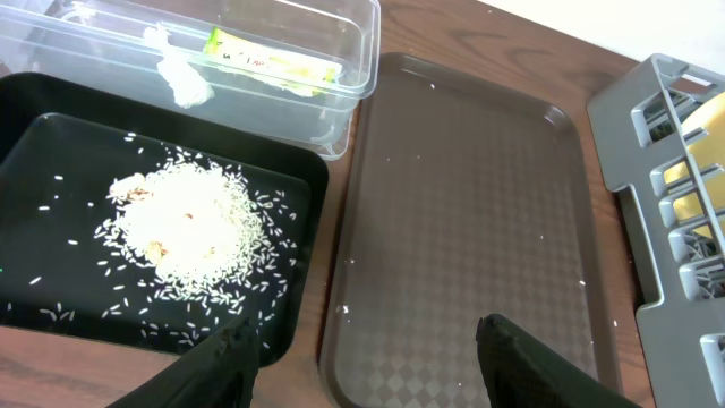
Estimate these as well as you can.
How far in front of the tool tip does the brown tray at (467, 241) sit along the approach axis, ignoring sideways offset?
The brown tray at (467, 241) is 266 millimetres ahead.
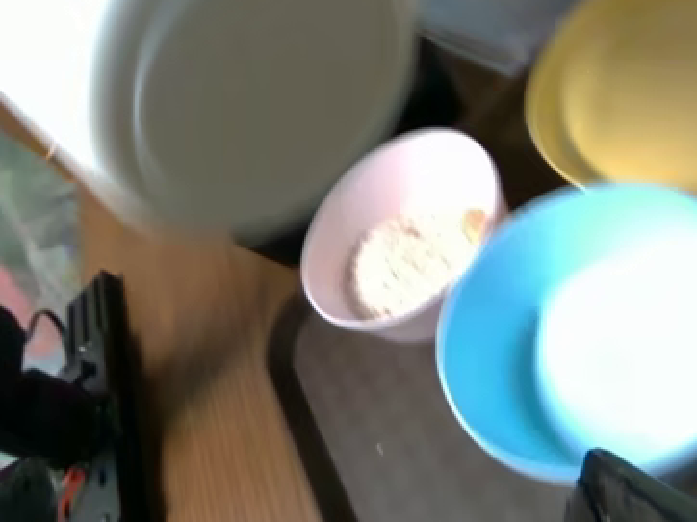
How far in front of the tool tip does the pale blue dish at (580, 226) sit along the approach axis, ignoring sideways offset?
The pale blue dish at (580, 226) is 180 millimetres ahead.
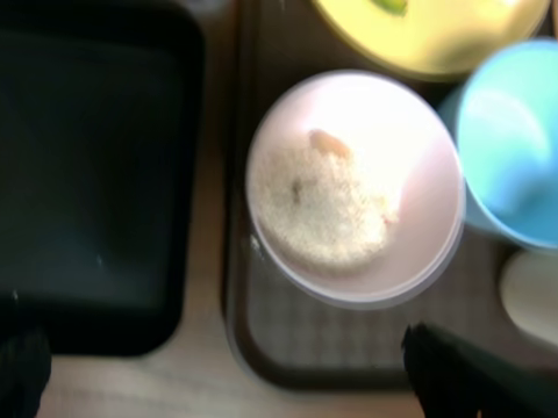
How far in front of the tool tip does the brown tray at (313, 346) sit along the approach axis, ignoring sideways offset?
The brown tray at (313, 346) is 103 millimetres ahead.
